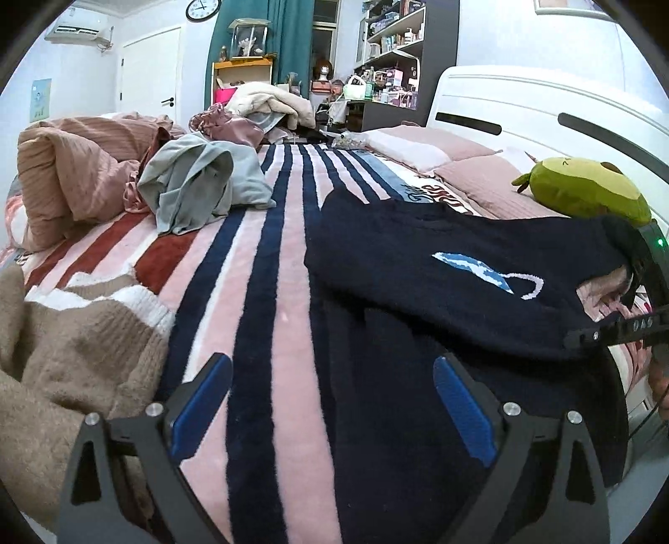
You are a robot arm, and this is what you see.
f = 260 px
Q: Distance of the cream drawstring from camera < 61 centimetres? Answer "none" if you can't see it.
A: none
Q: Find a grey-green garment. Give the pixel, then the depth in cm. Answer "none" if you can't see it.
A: column 196, row 184, 35.0 centimetres
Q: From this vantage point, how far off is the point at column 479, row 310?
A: Around 23.2 centimetres.
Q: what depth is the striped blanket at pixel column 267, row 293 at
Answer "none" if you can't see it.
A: Somewhere near 25.9 centimetres.
